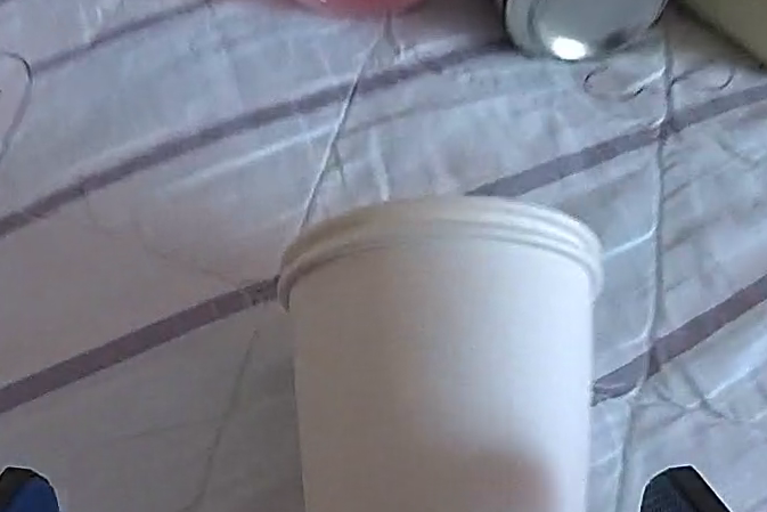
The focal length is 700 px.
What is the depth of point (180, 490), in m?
0.17
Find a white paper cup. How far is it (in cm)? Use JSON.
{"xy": [446, 320], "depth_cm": 12.8}
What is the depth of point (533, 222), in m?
0.13
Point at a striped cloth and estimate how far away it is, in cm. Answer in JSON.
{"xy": [97, 136], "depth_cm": 22.9}
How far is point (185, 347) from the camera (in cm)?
19.2
